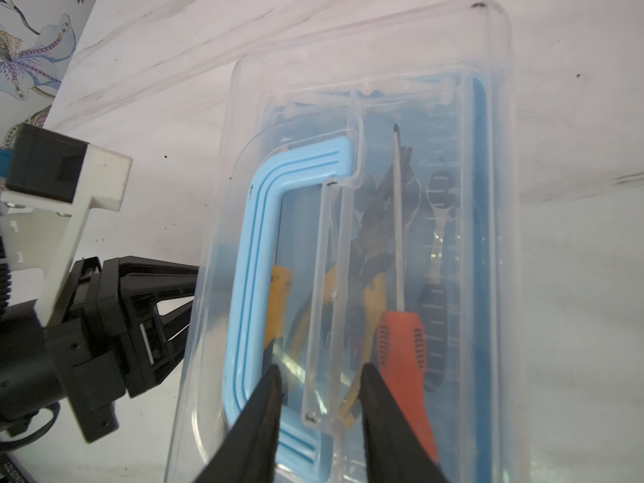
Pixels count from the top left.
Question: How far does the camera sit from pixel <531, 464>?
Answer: 18.2 centimetres.

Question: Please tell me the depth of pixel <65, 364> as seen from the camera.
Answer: 12.9 centimetres.

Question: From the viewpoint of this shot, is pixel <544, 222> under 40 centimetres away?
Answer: Yes.

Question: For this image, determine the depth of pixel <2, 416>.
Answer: 14.0 centimetres.

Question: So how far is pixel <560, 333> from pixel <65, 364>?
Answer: 28.6 centimetres.

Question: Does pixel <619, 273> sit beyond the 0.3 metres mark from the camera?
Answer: No.

